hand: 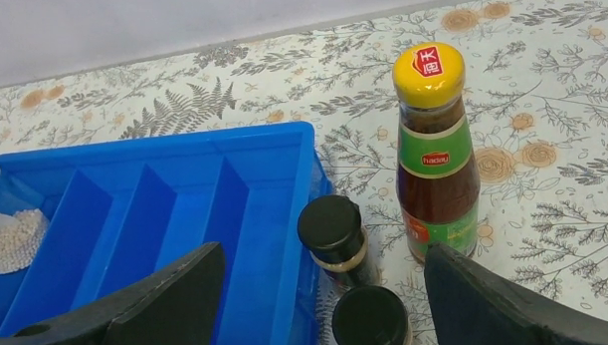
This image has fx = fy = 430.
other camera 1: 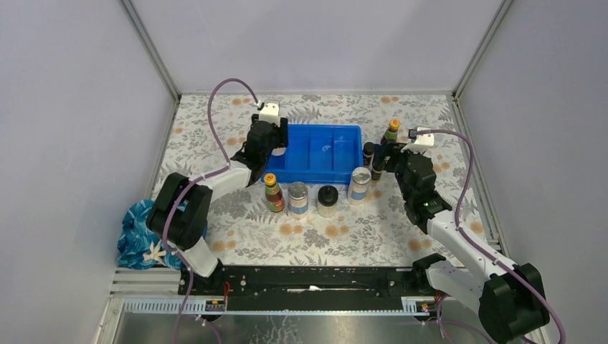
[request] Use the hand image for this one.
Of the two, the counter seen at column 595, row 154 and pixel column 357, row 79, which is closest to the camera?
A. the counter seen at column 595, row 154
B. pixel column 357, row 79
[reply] A. the counter seen at column 595, row 154
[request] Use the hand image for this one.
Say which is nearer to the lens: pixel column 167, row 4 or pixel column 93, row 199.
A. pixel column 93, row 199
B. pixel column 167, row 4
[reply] A. pixel column 93, row 199
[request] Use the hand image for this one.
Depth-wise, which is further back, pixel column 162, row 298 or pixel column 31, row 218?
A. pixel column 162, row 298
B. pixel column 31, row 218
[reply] B. pixel column 31, row 218
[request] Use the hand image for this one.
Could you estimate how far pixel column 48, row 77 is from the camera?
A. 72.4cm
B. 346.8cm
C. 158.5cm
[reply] A. 72.4cm
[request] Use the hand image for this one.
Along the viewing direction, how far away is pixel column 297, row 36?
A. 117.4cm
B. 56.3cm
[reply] B. 56.3cm
